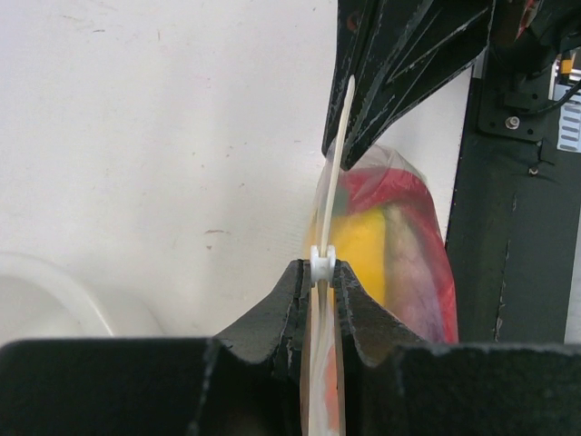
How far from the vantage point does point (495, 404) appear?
2.9 centimetres

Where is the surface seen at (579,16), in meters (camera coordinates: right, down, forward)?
(0.231, -0.162, 0.297)

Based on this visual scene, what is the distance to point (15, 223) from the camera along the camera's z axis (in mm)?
437

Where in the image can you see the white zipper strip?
(335, 173)

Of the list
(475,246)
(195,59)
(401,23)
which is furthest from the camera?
(195,59)

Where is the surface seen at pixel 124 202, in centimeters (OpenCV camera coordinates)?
(-17.2, -1.6, 42.8)

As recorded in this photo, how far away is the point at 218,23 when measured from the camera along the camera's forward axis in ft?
1.475

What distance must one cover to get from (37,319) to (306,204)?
0.291 meters

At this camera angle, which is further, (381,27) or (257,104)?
(257,104)

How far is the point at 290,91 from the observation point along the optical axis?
427mm

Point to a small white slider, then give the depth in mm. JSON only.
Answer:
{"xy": [323, 265], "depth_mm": 141}

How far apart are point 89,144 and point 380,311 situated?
0.433 meters

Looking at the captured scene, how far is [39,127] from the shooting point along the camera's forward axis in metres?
0.451

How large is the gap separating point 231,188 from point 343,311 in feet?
1.099

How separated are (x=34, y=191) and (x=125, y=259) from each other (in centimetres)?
12.6

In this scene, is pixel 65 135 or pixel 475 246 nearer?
pixel 475 246

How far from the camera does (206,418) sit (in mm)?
38

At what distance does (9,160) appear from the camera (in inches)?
17.68

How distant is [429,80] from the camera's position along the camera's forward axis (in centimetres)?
16.3
